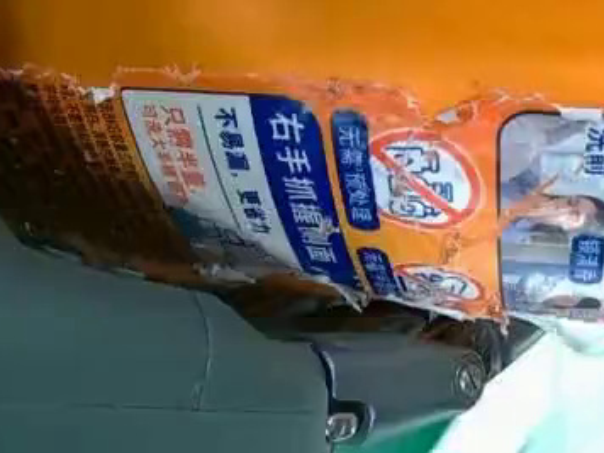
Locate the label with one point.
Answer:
(552, 207)

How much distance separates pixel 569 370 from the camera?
0.747m

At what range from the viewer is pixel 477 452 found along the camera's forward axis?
0.689 metres

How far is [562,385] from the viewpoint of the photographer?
29.48 inches

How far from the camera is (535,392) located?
0.717 m

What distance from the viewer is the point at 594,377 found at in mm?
788

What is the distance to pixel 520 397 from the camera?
70.1 centimetres
